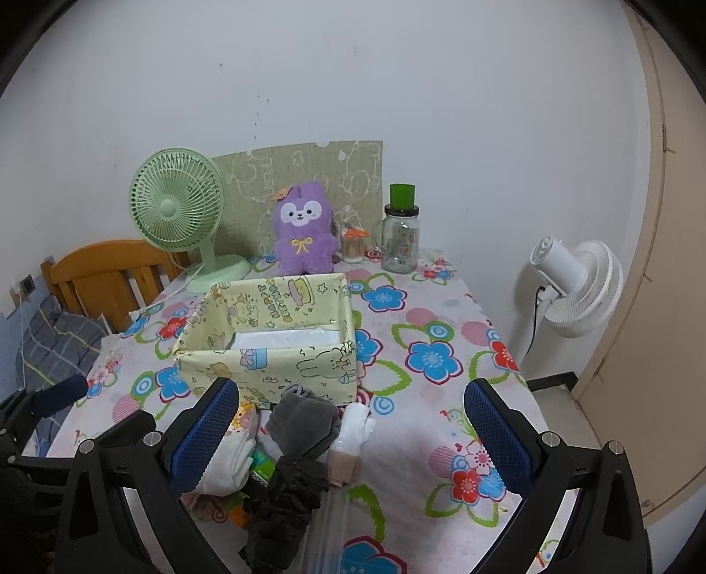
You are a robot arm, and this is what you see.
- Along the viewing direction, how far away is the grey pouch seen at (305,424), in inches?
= 9.1
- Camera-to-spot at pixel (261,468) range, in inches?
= 8.3
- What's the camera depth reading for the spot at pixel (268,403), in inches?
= 11.3
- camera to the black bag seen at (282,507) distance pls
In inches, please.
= 6.4
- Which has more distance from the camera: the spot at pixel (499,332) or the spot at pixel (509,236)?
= spot at pixel (499,332)
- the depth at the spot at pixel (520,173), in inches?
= 22.6
